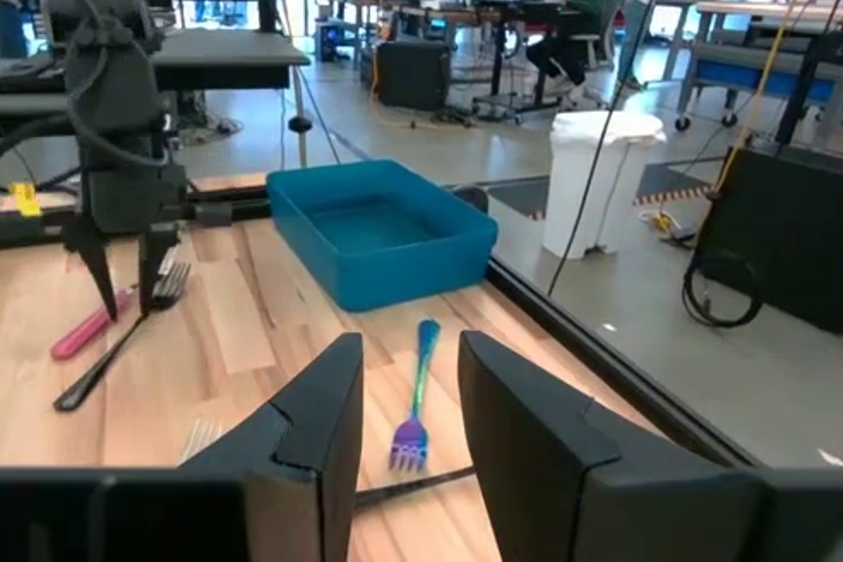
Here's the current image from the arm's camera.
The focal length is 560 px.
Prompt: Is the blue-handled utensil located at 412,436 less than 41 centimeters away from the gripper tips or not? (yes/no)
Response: Yes

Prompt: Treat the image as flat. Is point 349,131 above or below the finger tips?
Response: Above

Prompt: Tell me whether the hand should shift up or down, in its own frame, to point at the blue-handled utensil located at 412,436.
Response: Down

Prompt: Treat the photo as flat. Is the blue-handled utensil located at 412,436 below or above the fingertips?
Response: Below

